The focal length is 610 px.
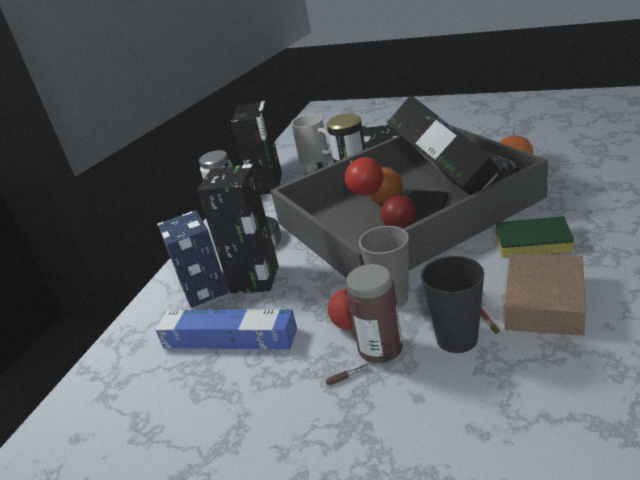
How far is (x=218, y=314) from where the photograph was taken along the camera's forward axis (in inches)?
36.05

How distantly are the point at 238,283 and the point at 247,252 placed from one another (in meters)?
0.067

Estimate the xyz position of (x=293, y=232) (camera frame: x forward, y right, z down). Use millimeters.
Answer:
(1135, -49, -14)

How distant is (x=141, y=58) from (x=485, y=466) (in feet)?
14.151

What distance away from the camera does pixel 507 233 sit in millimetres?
982

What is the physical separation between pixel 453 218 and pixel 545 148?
1.282 ft

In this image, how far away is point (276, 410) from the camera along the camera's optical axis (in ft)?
2.583

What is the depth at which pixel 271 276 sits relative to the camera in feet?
3.339

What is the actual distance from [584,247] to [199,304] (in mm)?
625

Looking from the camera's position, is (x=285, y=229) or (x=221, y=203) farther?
(x=285, y=229)

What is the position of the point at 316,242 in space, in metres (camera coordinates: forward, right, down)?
(1.052, -0.006, 0.004)

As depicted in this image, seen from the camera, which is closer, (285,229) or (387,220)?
(387,220)

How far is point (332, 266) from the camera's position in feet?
3.390

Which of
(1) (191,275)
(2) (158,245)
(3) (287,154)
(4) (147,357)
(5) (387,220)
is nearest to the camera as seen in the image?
(4) (147,357)

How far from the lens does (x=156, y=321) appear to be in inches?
39.13

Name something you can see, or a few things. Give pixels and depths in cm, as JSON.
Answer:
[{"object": "plug", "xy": [344, 375], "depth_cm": 80.6}]

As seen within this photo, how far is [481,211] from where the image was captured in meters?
1.023

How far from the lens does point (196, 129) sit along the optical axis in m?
4.426
